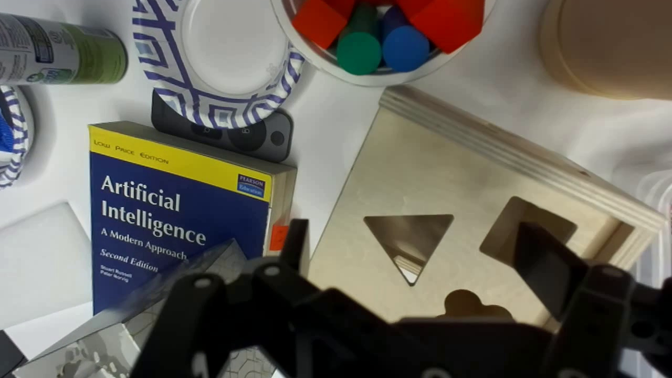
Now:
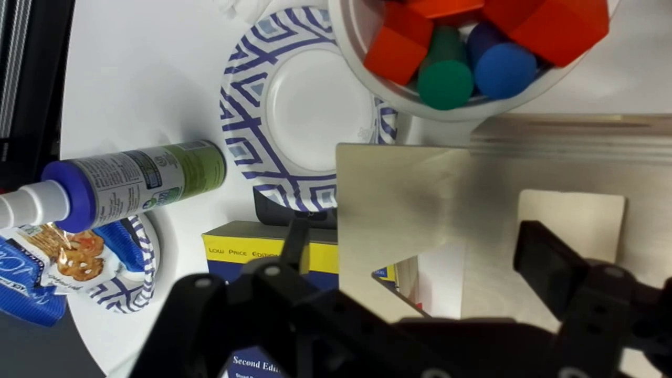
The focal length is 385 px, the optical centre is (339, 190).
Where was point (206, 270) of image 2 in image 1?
[87, 162]
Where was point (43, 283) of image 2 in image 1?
out of view
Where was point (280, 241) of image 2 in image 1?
[172, 148]
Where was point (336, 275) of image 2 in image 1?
[220, 189]
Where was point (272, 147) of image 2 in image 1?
[181, 56]
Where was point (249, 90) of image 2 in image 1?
out of view
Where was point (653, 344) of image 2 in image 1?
on the gripper
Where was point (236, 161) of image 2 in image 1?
[140, 58]
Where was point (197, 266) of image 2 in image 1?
[77, 155]
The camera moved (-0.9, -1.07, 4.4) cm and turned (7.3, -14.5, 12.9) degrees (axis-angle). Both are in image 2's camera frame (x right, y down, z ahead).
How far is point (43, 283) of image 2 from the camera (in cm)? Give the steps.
Same point in image 1: out of view, so can't triangulate
Depth by eye ≈ 42.1 cm
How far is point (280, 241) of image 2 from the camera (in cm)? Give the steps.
Same point in image 1: (172, 148)
Lens distortion: small
Without the rotation = (172, 148) rotated by (-7.3, 14.5, -12.9) degrees = (278, 223)
Parallax in y = 223 − 241 = -18 px
Pixels from centre = 223 − 190 = 33 px
Depth = (focal length × move down − pixels from centre × move ahead) ÷ parallax = (385 × (-1.07) − 33 × 4.4) ÷ (-18) = (-411.95 − 145.2) ÷ (-18) = -557.15 ÷ (-18) = 31.0 cm
